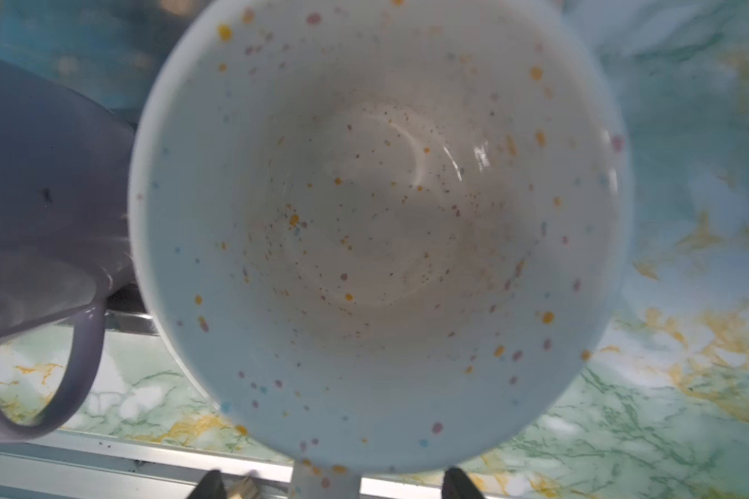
From the camera's perspective, does the speckled mug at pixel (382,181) sit right or left of the hand?
Options: left | right
right
What's the vertical direction in the image for the gripper to retreat from the speckled mug?
Options: down | up
down
